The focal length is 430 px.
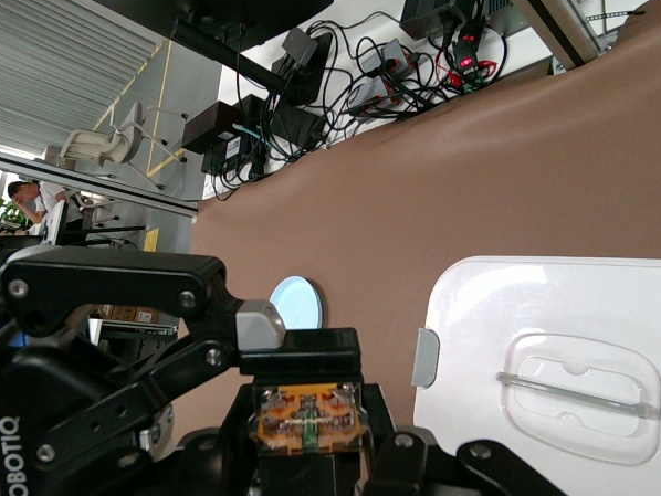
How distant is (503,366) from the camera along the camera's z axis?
1.334 feet

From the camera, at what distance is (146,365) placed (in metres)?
0.13

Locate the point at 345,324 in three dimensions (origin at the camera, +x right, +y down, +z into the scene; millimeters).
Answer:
(28, 141, 793)

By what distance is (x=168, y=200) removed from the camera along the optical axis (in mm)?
1286

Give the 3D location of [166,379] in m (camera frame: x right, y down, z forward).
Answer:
(-0.050, 0.040, 0.130)

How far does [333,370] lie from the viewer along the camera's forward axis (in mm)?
135

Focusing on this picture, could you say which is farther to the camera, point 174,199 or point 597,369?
point 174,199

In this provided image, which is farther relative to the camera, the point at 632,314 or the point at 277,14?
the point at 277,14

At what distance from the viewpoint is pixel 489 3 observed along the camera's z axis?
0.69m

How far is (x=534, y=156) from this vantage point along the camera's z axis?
0.58m

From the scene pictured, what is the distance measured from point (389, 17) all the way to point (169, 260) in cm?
92.0

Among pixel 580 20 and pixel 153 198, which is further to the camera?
pixel 153 198

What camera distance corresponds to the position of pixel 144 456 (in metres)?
0.11

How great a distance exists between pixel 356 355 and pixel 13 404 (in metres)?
0.10

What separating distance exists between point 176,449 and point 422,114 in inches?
28.78

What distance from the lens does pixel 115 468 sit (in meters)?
0.10

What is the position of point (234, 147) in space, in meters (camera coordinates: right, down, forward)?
(-0.261, -0.275, 1.177)

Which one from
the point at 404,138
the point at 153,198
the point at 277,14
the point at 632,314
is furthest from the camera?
the point at 153,198

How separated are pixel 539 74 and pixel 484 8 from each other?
0.18m

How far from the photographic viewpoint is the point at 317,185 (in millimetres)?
939

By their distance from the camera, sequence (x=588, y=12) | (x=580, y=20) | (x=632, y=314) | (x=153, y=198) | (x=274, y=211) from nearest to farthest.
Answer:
1. (x=632, y=314)
2. (x=580, y=20)
3. (x=588, y=12)
4. (x=274, y=211)
5. (x=153, y=198)

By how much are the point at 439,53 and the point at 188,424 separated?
3.611 feet

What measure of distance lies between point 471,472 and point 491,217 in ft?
1.84
